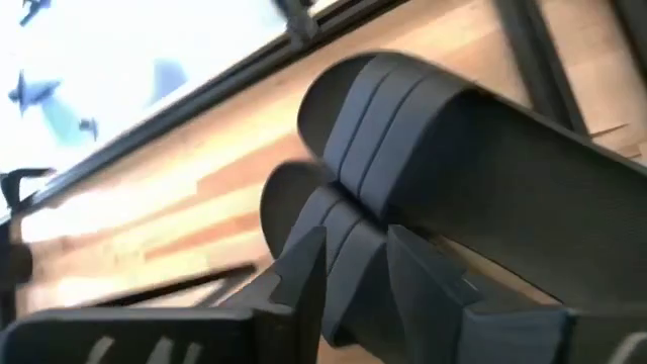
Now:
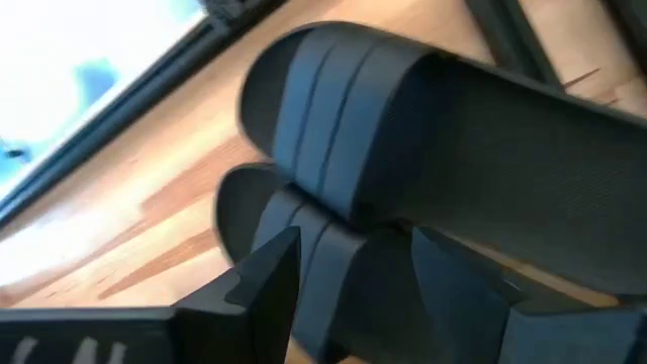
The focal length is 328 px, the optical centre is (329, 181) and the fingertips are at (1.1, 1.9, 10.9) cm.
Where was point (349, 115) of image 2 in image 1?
[393, 130]
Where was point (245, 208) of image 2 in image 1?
[289, 198]
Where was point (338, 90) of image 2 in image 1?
[387, 110]
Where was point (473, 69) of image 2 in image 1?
[508, 107]
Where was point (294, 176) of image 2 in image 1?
[339, 175]
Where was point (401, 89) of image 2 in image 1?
[440, 115]
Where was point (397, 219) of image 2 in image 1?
[420, 228]
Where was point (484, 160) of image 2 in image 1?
[505, 185]
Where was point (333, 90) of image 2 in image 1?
[383, 110]
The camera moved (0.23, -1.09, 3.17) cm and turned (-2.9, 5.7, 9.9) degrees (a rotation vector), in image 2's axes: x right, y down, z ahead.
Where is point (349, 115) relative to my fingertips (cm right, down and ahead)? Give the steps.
Same point in image 1: (393, 130)
Lens distortion: small
With the camera's turn undone = (393, 130) rotated by (2.9, -5.7, -9.9) degrees = (349, 106)
Disparity in y = 106 - 115 = -9 px, too small to triangulate
Depth ≈ 15.6 cm
Right of the camera = (x - centre x) * depth / focal length = (349 - 329) * 15.6 / 328 = 1.0 cm
Down from the camera = (y - centre y) * depth / focal length = (115 - 181) * 15.6 / 328 = -3.1 cm
Offset = (right, down, depth) - fingertips = (1.0, -3.1, 15.6) - (1.1, 1.9, 10.9) = (-0.1, -5.0, 4.7) cm
Between the fingers? no
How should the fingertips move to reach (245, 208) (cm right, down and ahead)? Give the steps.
Same point in image 1: (289, 198)
Lens distortion: small
With the camera's turn undone = (289, 198) rotated by (2.9, -5.7, -9.9) degrees = (258, 191)
Disparity in y = 191 - 208 = -17 px
Pixels from centre = 191 - 181 = 10 px
Depth = (focal length * move down - pixels from centre * move ahead) / disparity = (328 * (-1.09) - 10 * 3.17) / (-17) = (-357.52 - 31.7) / (-17) = -389.22 / (-17) = 22.9 cm
Right of the camera = (x - centre x) * depth / focal length = (245 - 329) * 22.9 / 328 = -5.9 cm
Down from the camera = (y - centre y) * depth / focal length = (208 - 181) * 22.9 / 328 = 1.9 cm
Offset = (right, down, depth) - fingertips = (-5.9, 1.9, 22.9) - (1.1, 1.9, 10.9) = (-7.0, 0.0, 12.0) cm
Between the fingers? no
